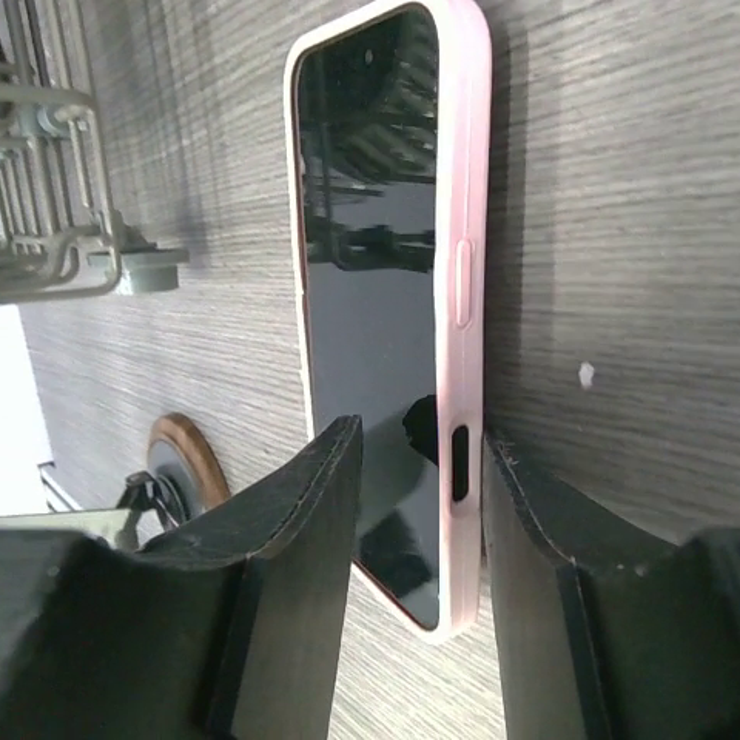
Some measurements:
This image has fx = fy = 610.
the phone at 387,85 distance along gripper axis: 1.9 inches
